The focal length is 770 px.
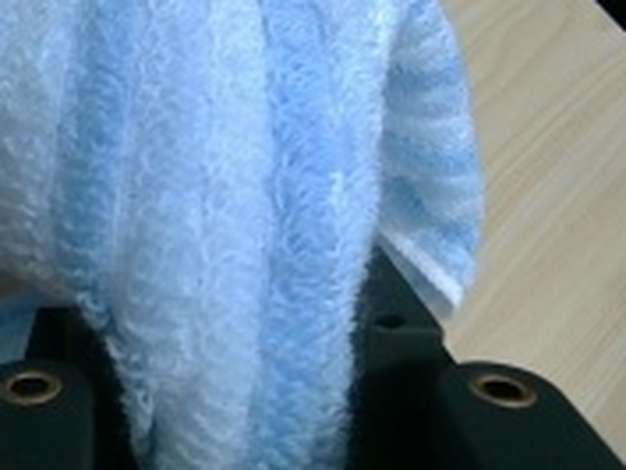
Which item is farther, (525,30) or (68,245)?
(525,30)

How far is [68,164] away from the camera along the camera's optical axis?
75mm

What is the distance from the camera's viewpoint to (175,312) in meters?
0.07

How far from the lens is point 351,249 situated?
0.268 feet

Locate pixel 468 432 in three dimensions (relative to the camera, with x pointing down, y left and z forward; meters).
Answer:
(0.017, -0.013, 0.072)

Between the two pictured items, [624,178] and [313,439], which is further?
[624,178]

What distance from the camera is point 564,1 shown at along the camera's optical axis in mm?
426

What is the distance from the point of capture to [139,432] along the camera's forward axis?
0.249 feet

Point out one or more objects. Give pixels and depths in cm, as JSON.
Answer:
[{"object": "towel", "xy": [146, 150], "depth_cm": 7.6}]

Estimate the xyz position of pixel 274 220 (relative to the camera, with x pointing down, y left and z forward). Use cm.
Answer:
(-0.1, 0.4, 7.9)

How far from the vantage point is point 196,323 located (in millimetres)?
76

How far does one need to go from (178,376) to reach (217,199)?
18mm

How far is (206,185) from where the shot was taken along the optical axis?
0.251ft

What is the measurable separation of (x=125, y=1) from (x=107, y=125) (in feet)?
0.04

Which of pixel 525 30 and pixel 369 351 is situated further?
pixel 525 30

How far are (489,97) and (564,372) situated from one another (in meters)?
0.13

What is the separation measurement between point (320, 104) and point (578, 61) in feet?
1.17

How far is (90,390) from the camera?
0.07m
